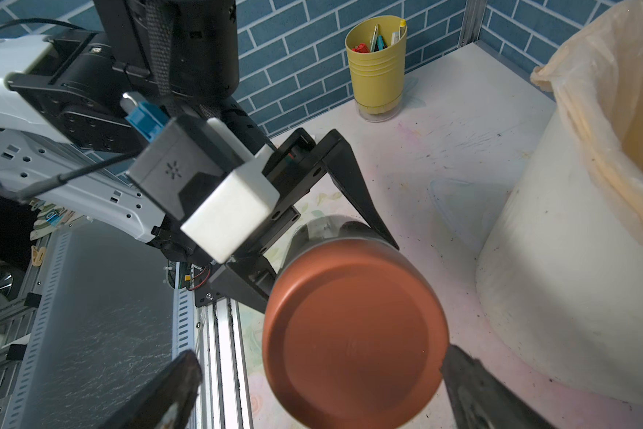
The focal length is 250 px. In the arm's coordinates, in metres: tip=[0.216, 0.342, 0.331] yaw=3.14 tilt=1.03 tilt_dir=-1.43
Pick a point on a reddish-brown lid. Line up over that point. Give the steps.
Reddish-brown lid: at (357, 333)
Spot straight below the gripper: (319, 359)
Offset right in the picture: about 0.016 m
Offset up in the picture: about 0.009 m
Picture right, in the arm's axes = (cos(yaw), sin(yaw)) = (cos(3.14), sin(3.14)) = (-1.000, 0.002)
Picture up, in the arm's axes = (-sin(yaw), cos(yaw)) = (-0.002, -1.000)
Move = offset right * picture right + offset up * picture up = 0.016 * (-1.000, 0.002) + 0.009 * (-0.002, -1.000) = (-0.016, -0.009) m
Target = tip + move = (0.216, 0.342) + (-0.016, -0.009) = (0.200, 0.333) m
Distance to move = sqrt((-0.016)^2 + (-0.009)^2) = 0.018 m
Already lined up (within 0.02 m)? 0.018 < 0.02, so yes
